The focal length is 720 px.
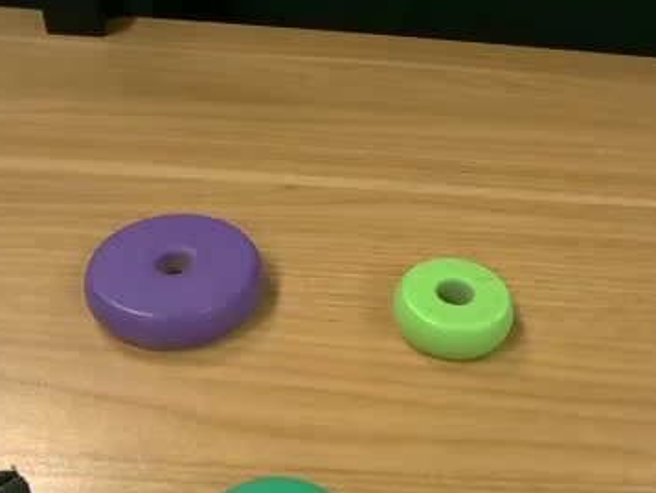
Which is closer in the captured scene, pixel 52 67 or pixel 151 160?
pixel 151 160

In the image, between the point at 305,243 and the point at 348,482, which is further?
the point at 305,243

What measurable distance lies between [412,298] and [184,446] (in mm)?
111

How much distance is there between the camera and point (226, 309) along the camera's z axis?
304 millimetres

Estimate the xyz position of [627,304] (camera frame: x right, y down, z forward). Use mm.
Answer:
(147, 28, 340)

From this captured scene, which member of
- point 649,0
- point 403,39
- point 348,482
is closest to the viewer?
point 348,482

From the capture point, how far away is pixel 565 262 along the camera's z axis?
0.365 metres

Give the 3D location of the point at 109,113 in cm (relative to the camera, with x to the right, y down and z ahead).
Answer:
(-14.1, -8.6, 47.1)

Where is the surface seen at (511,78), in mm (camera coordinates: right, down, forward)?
(143, -130, 545)

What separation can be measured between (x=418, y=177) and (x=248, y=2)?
1.246 ft

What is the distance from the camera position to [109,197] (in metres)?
0.394

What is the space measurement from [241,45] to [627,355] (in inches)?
15.21

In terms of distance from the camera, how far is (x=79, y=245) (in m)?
0.361

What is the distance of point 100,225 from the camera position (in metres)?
0.376

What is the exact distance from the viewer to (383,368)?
0.989ft

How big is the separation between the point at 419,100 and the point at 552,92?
10.6cm

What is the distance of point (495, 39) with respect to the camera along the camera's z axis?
713 millimetres

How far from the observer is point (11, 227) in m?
0.371

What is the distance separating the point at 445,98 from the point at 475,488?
0.321 metres

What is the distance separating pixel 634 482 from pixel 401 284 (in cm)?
12.3

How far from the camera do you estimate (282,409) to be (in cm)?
28.4

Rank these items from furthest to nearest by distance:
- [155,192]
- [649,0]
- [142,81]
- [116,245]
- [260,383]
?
[649,0], [142,81], [155,192], [116,245], [260,383]

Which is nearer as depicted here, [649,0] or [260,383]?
[260,383]
